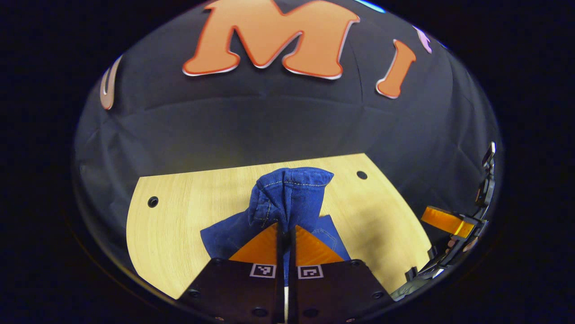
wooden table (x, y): (179, 216)
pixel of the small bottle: No small bottle in this image.
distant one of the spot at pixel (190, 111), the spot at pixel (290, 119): The spot at pixel (290, 119).
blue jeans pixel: (289, 193)
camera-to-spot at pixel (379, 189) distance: 50.0 cm.
